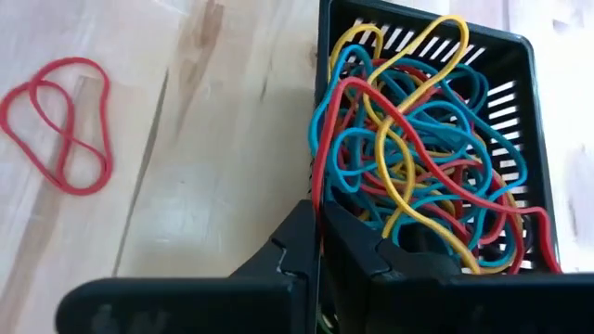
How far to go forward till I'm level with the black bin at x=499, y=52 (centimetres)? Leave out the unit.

6.7

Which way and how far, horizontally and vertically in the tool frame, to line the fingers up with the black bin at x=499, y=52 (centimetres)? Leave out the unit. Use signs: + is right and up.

[9.2, 5.6]

